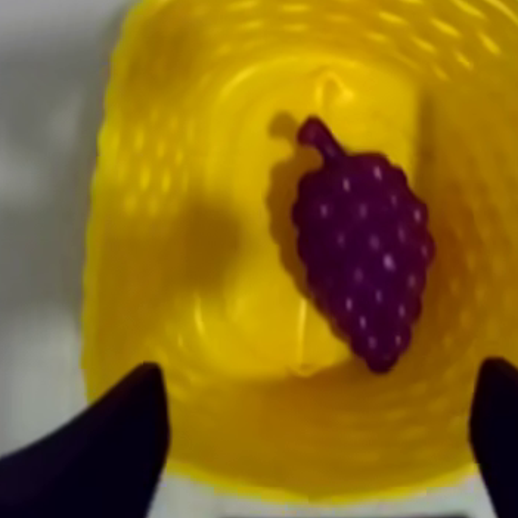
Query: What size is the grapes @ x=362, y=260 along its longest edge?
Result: Estimated 10.8 centimetres.
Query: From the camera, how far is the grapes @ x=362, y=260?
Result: The depth is 26.6 centimetres.
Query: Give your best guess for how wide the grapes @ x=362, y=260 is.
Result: Close to 6.5 centimetres.
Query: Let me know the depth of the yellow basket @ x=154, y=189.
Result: It's roughly 26.6 centimetres from the lens.
